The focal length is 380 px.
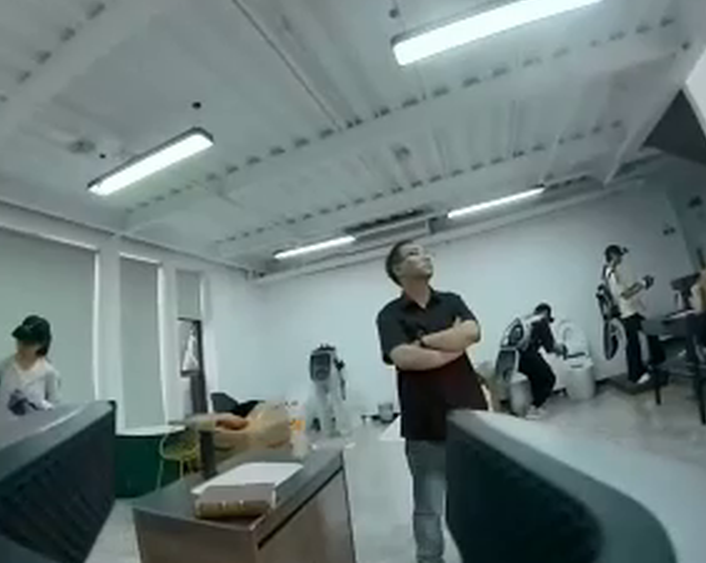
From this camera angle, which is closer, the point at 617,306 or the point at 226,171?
the point at 226,171

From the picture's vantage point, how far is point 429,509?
1634 mm

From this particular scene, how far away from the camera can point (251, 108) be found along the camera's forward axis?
240.2cm

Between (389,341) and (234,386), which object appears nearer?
(389,341)

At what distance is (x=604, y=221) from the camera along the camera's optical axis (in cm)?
493.8

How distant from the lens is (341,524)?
149.2cm

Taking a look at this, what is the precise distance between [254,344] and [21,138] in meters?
4.547

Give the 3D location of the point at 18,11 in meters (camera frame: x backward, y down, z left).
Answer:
(-1.074, -1.268, 1.552)

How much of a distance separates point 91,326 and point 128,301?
610mm

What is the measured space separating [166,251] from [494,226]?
14.929 ft

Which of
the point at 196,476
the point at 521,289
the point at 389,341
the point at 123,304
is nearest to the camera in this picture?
the point at 196,476

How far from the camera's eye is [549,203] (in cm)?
489.5

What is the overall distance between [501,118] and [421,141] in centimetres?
76.7

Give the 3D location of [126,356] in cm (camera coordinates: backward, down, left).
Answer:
(-393.4, 95.4, 260.8)

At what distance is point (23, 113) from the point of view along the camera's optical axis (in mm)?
1468

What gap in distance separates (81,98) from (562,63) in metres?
3.378

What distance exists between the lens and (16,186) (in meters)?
2.429

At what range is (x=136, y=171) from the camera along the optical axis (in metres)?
2.283

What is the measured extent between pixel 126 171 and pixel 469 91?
2.608 meters

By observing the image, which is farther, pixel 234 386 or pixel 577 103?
pixel 234 386

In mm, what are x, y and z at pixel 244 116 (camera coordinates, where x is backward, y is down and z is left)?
(-2467, -1188, 762)

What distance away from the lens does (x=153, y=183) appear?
3.178 m

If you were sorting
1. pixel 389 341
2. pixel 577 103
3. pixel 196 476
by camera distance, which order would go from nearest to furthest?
1. pixel 196 476
2. pixel 389 341
3. pixel 577 103
